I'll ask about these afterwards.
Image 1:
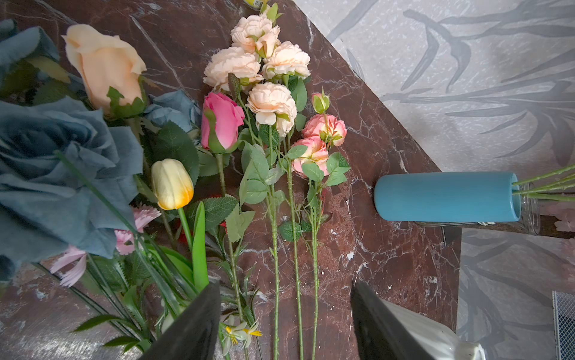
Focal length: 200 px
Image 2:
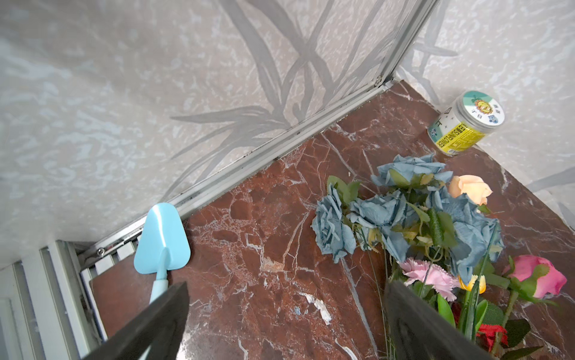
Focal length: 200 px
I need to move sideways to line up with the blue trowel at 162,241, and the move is 6.9 inches left.
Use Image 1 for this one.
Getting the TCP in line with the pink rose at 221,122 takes 2.6 inches left and 1.7 inches up.
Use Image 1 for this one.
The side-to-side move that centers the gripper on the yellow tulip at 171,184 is 4.0 inches left.
